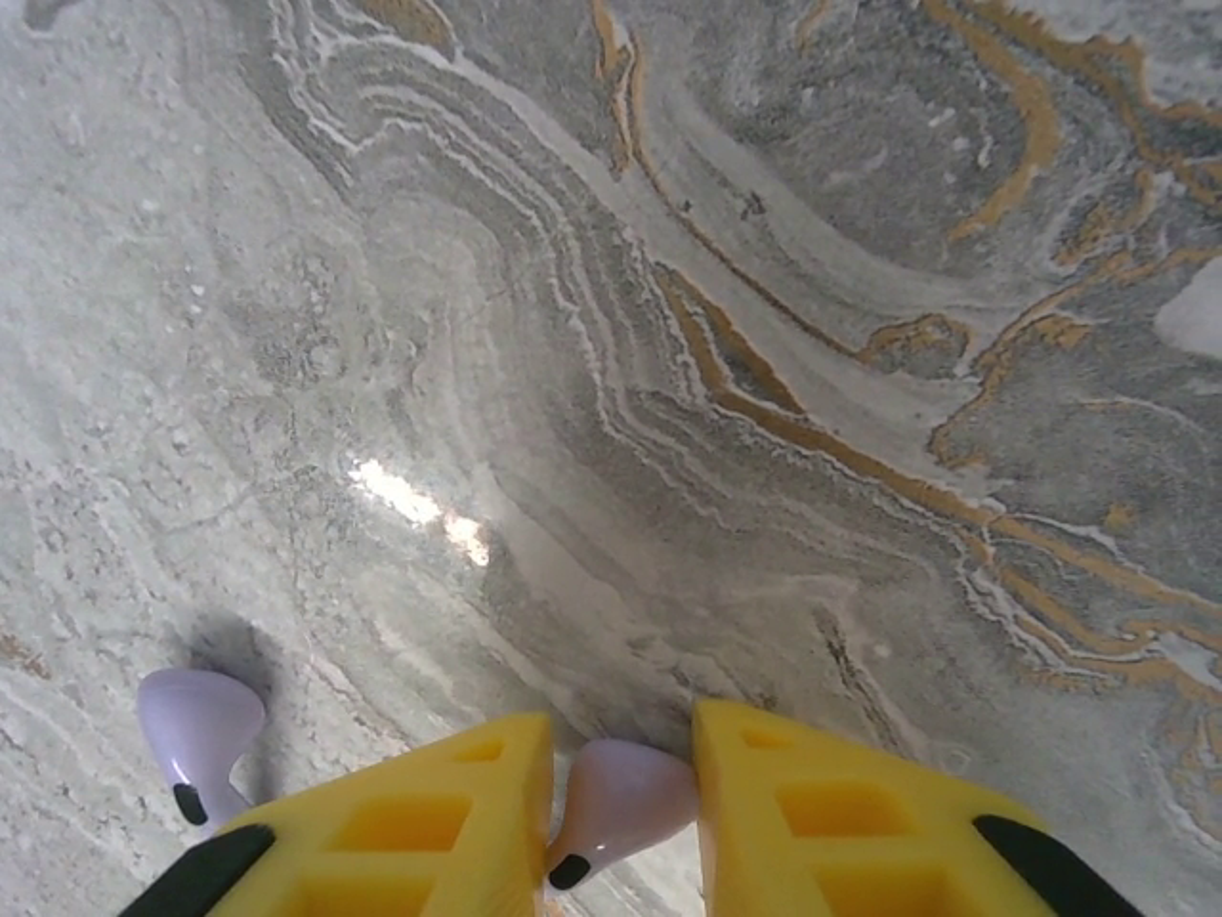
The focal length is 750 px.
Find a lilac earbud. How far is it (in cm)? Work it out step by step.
Location: (631, 799)
Endpoints: (566, 808), (672, 835)
Size in pixels = √((672 - 566)² + (835 - 808)²) = 109 px
Actual size ≈ 1.3 cm
Depth = focal length · actual size / size in pixels = 750 · 1.3 / 109 = 8.9 cm
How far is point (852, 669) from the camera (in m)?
0.088
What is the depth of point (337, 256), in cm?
8.5
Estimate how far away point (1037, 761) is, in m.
0.087
